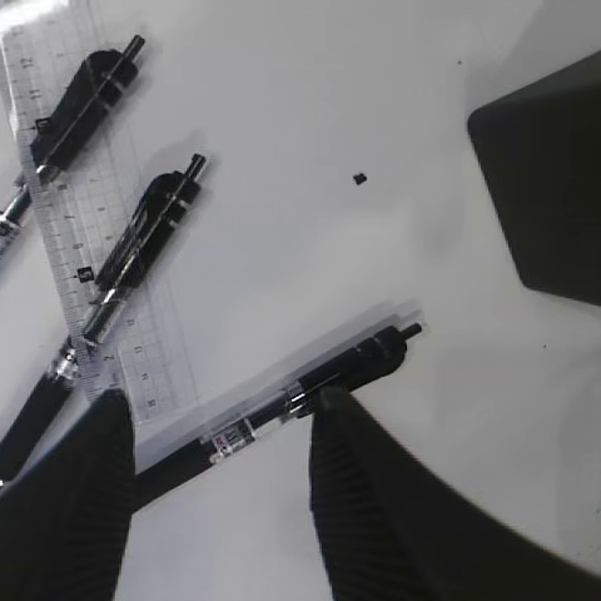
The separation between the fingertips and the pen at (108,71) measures 13 centimetres.
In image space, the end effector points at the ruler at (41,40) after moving up.
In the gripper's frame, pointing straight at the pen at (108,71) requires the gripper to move up.
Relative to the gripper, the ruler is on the left.
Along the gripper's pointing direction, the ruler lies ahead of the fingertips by 12 centimetres.
